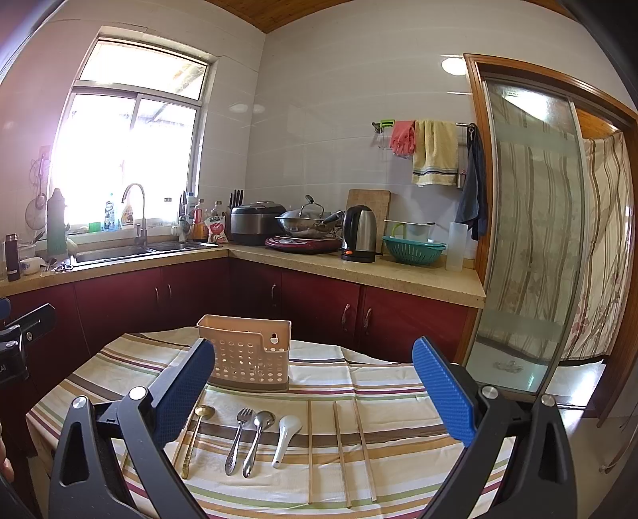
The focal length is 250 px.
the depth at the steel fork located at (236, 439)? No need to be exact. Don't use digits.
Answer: Thirty-three centimetres
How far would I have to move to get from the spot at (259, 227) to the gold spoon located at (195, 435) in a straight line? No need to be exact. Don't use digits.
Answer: One hundred eleven centimetres
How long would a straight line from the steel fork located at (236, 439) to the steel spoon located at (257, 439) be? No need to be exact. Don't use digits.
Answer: Four centimetres
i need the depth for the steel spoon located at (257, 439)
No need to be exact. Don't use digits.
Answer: Thirty-three centimetres
